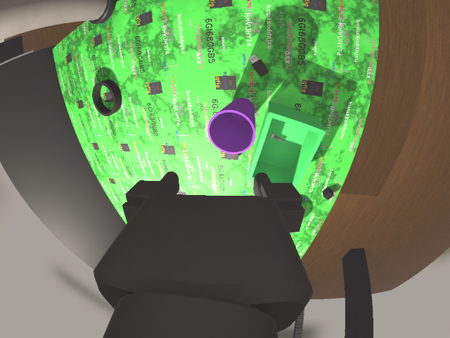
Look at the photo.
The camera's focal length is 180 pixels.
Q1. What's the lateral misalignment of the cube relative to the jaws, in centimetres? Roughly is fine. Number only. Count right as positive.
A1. 24

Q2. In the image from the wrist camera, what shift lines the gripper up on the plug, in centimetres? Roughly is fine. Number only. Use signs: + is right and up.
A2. 6, 14

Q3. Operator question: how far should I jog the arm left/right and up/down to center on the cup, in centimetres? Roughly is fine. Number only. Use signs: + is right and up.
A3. 2, 3

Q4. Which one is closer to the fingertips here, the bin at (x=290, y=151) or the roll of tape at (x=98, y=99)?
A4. bin

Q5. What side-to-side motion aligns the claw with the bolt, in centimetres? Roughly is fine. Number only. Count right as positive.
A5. 10

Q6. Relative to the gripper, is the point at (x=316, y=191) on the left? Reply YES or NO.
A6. NO.

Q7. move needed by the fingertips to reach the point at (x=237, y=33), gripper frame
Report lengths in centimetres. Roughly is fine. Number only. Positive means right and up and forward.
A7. 3, 19, 15

